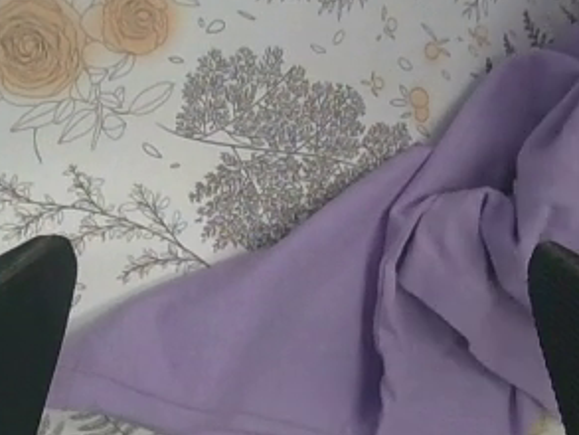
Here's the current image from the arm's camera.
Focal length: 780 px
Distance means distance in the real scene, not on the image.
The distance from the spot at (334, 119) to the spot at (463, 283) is 95 mm.
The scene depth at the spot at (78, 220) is 291 mm.
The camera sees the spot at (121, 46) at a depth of 292 mm.
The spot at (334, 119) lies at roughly 343 mm from the camera.
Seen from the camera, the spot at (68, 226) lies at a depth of 290 mm.
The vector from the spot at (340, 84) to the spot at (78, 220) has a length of 129 mm.
